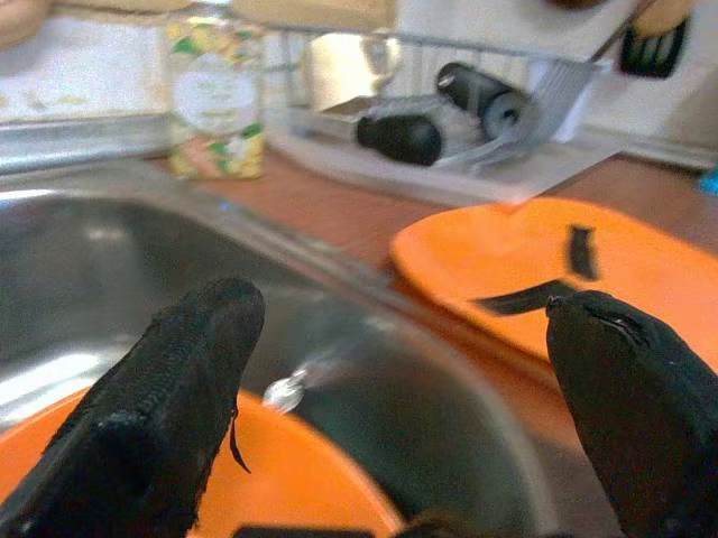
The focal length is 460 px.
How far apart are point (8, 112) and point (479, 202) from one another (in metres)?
0.387

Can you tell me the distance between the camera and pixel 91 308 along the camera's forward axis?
0.341m

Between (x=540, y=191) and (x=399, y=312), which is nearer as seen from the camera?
(x=399, y=312)

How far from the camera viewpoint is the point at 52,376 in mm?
332

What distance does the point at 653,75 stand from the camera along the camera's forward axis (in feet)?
2.100

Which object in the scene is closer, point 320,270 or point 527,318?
point 527,318

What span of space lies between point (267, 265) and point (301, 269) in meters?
0.027

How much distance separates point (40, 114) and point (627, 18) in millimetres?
710

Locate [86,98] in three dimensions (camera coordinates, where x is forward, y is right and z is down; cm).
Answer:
(40.1, -24.7, -15.3)

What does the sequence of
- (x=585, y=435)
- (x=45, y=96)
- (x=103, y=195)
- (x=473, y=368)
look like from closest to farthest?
(x=585, y=435), (x=473, y=368), (x=103, y=195), (x=45, y=96)

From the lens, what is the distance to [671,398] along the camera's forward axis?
64 mm

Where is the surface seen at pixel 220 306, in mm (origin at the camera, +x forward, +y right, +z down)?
(81, -26, 7)

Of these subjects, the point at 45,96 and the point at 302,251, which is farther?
the point at 45,96

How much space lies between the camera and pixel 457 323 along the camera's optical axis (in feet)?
0.666

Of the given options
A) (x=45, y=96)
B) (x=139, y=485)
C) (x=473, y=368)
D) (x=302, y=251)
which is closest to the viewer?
(x=139, y=485)

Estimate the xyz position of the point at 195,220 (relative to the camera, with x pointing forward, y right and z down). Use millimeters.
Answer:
(305, -113, -32)

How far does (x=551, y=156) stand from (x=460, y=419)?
0.455 m

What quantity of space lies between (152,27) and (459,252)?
37.2 centimetres

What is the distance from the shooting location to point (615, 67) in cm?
67.6

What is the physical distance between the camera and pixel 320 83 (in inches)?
18.95

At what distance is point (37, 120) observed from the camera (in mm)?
379

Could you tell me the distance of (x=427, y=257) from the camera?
0.243 metres

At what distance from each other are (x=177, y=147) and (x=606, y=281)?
329 millimetres
